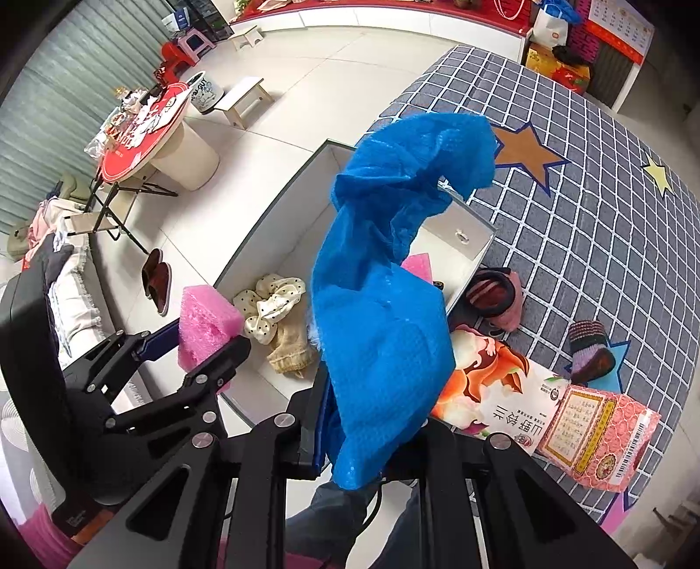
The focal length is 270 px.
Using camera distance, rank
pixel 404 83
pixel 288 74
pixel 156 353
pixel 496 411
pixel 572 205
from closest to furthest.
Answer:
pixel 156 353 < pixel 496 411 < pixel 572 205 < pixel 404 83 < pixel 288 74

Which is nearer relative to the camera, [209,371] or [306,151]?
[209,371]

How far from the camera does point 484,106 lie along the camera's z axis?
1.079ft

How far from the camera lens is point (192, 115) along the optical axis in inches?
56.62

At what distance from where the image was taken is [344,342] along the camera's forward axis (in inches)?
2.78

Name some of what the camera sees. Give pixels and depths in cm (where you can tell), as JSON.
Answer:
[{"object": "dark pink slipper", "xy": [499, 298], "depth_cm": 25.0}, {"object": "pink carton", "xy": [600, 433]}, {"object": "orange printed bag", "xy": [495, 385], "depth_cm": 21.4}, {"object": "polka-dot scrunchie", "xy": [271, 302], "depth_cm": 27.3}, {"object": "blue cloth", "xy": [385, 307]}]

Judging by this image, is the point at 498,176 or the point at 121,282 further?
the point at 121,282

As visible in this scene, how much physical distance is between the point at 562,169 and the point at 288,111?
1.346m

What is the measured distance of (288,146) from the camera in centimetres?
108.7

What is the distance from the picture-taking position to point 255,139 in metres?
1.157

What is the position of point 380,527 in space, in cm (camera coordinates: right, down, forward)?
(9.8, 81.2, 70.5)

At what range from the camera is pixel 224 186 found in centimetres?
113.5

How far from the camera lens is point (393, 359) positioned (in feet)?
0.225

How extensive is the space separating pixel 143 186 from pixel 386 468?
63.78 inches

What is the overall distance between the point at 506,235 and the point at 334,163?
0.755ft

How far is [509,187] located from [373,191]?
1.051 ft

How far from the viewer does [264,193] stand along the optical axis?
106.1cm

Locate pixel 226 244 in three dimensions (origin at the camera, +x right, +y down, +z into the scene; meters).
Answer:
(-0.545, -0.234, 1.058)
